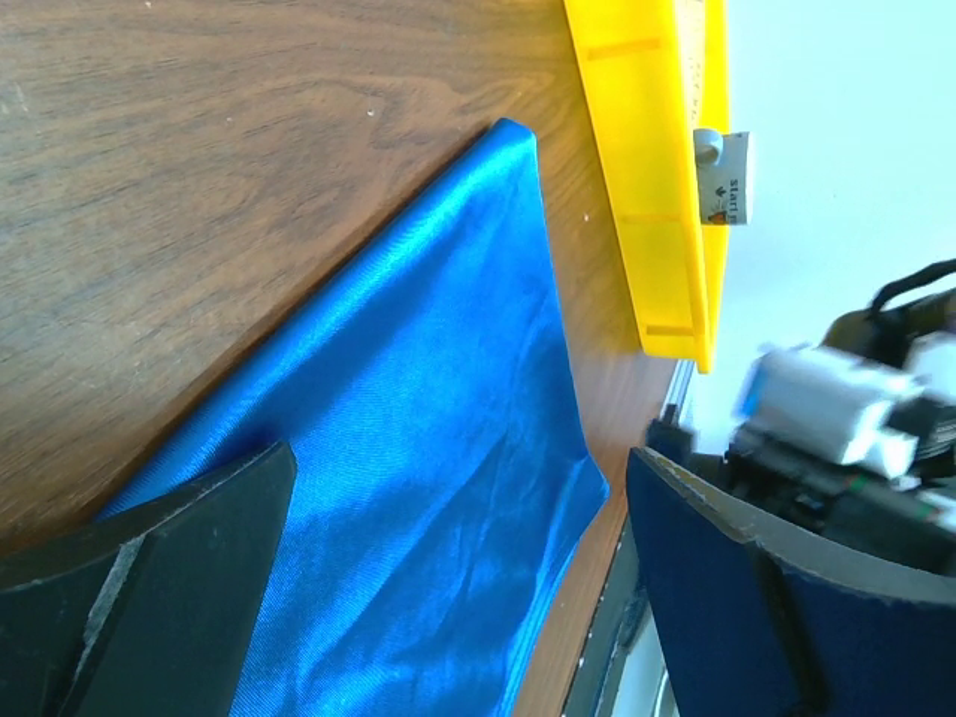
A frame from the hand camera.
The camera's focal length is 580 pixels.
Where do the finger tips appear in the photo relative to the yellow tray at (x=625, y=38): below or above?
below
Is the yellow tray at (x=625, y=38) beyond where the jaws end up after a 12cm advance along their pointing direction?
yes
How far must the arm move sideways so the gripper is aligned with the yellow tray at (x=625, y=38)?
0.09m to the right
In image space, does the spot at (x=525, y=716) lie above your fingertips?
no
